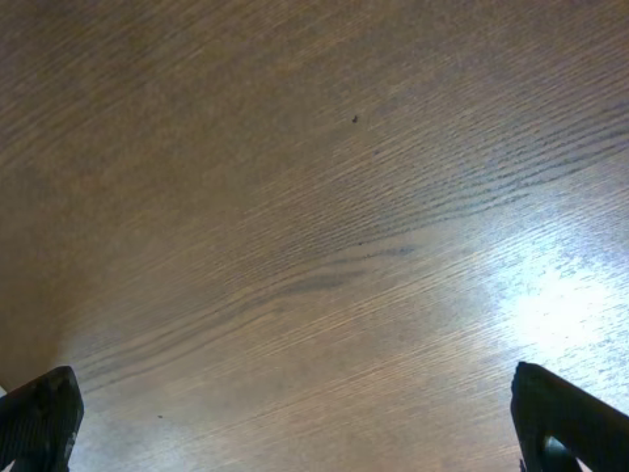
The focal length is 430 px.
Point <109, 39> lies at roughly 24.1 centimetres from the camera.
The camera is separated from point <250, 308> by 29.6 centimetres.
The distance from the camera to point <249, 163> is 26.4 centimetres.
The depth of point <241, 130> is 25.8 centimetres.
